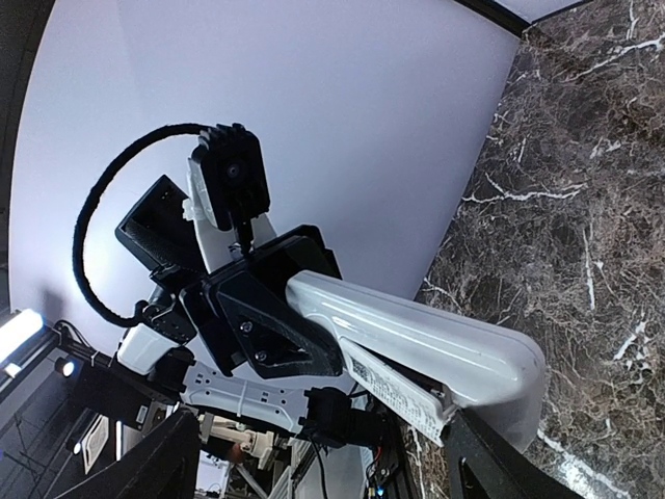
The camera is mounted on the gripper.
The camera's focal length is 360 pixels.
> The spot at (340, 460) is how far from the camera (centimetres)?
66.8
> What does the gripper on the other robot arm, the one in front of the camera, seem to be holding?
It seems to be holding a smooth, glossy object with rounded edges and a printed label.
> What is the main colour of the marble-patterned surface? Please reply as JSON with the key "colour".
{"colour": "brown"}
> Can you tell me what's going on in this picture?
A robot's wrist camera looks towards another robot arm, whose gripper is at a glossy white object beside a brown, marble-patterned surface.
> please estimate depth for the spot at (376, 138)
Answer in centimetres.
60.6
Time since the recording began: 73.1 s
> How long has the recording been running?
73.1 s
